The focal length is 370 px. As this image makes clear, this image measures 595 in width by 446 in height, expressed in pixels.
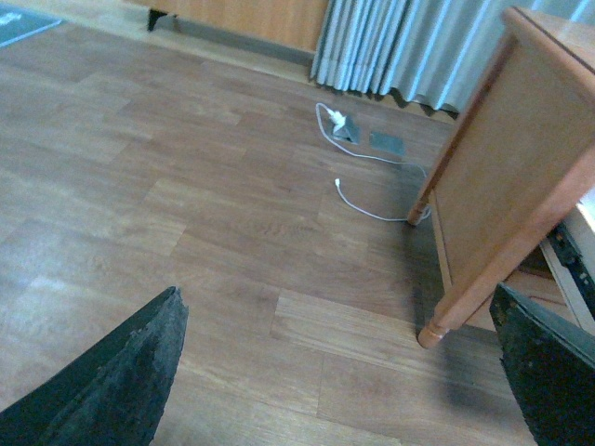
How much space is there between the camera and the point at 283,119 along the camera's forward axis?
4.184 ft

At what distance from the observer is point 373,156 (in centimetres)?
122.5

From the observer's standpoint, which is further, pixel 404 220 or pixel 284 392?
pixel 404 220

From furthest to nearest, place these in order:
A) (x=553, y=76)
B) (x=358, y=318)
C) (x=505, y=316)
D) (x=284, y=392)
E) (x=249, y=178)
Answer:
(x=249, y=178) > (x=358, y=318) > (x=284, y=392) > (x=553, y=76) > (x=505, y=316)

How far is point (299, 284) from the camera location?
78.6 centimetres

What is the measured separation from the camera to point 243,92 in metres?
1.352

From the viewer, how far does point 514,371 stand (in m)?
0.089

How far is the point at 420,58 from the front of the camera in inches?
55.96

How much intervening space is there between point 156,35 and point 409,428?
1.667 meters

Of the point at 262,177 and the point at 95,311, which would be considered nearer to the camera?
the point at 95,311

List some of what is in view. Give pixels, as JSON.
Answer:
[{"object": "loose white cable", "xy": [337, 184]}]

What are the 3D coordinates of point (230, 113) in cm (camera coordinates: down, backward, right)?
(-37.8, -122.7, -22.2)

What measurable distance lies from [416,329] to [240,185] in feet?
1.822

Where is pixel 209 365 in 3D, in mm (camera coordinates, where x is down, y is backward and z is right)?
(231, -621, -147)

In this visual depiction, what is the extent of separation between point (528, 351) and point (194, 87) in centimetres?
139.1

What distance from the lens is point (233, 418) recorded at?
0.571 m

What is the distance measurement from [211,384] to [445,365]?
439 mm

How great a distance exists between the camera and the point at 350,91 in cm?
155.7
